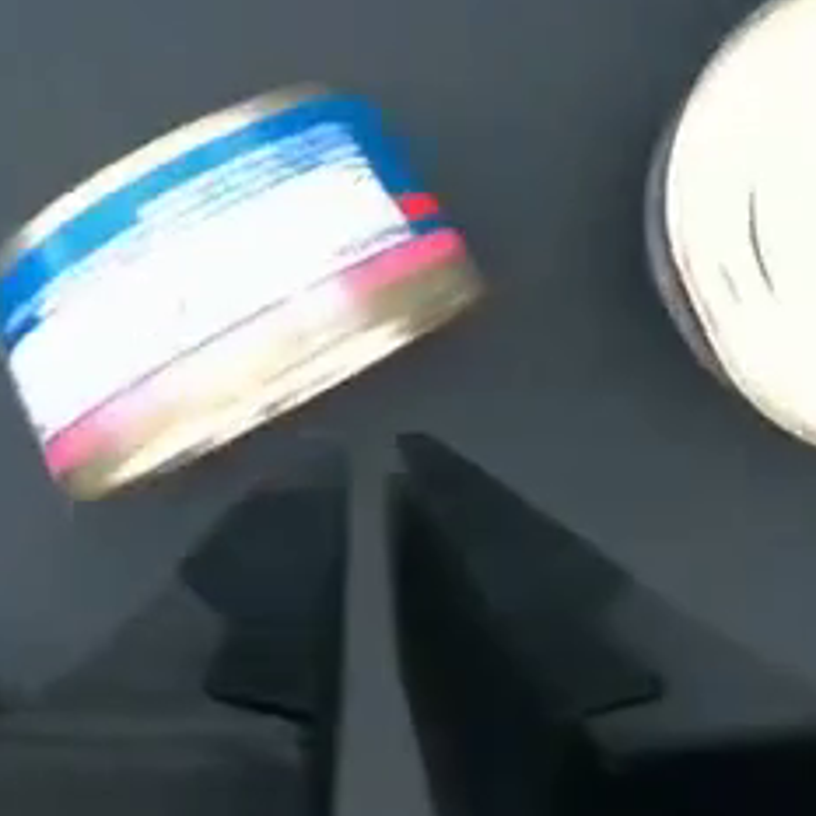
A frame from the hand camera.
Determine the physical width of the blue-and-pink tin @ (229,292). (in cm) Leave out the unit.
4.7
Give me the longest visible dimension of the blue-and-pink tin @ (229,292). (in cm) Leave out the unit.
7.4
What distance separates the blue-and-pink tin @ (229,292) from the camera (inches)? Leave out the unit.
6.8
